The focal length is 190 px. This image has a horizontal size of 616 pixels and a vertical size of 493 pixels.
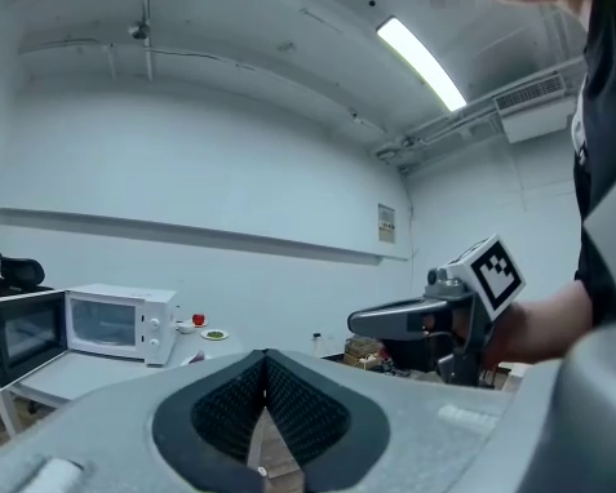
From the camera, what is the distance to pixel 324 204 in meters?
2.35

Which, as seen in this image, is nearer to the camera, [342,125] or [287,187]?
[287,187]

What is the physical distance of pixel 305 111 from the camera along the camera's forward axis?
2264 millimetres

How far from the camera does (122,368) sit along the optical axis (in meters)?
0.41

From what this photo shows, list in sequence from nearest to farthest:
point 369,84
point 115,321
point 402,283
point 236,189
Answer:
point 115,321 < point 236,189 < point 369,84 < point 402,283

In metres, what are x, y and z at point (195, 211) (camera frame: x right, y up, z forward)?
(-0.985, 0.330, 1.533)

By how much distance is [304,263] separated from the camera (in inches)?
88.30

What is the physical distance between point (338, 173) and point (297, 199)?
0.80m

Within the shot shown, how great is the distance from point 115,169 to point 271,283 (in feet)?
6.19

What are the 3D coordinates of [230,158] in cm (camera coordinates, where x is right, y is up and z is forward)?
(-74.2, 89.9, 175.2)

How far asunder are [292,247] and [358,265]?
1057mm

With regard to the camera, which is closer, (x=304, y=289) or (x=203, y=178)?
(x=203, y=178)

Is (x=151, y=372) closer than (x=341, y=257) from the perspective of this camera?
Yes

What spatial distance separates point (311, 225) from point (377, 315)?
6.702 ft

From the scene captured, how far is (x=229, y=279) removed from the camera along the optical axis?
69.36 inches

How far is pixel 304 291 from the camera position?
2215mm

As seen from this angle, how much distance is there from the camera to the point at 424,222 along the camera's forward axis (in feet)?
10.75

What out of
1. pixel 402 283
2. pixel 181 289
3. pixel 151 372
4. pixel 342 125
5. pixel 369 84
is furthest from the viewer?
pixel 402 283

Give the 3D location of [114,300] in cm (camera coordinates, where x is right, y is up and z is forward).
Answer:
(-67.9, -19.1, 46.9)

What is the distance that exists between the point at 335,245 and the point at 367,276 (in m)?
0.81

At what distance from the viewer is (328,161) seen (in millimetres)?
2472

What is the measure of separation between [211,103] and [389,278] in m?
3.38

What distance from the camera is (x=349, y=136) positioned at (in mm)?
2714
